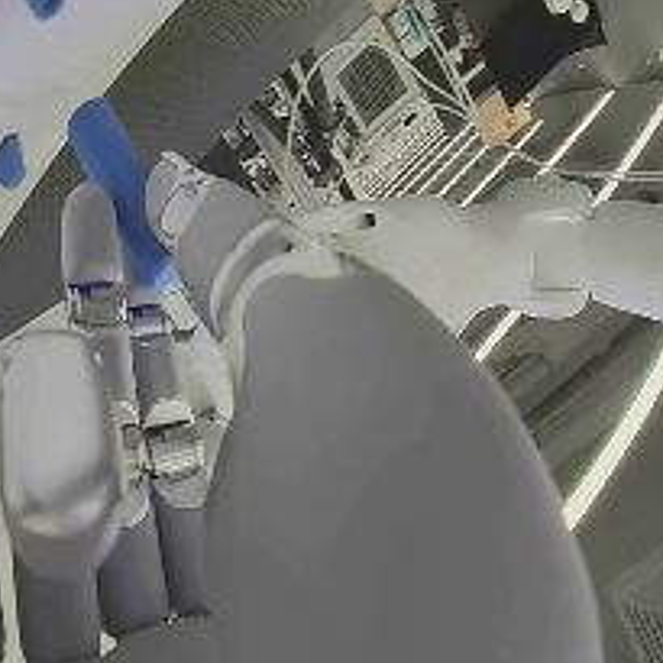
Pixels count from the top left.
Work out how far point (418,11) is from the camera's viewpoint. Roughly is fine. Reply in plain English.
Point (418,11) is at a depth of 111 inches.
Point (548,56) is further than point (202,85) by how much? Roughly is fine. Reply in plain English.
Measured from the camera, point (548,56) sits behind point (202,85) by 92 inches.
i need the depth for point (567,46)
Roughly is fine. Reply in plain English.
In this image, the depth of point (567,46) is roughly 106 inches.
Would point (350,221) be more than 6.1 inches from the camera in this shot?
Yes.
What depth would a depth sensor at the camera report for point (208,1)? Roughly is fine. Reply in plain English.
Looking through the camera, point (208,1) is about 10 inches away.
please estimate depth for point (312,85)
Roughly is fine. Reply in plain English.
Point (312,85) has a depth from the camera of 29 inches.
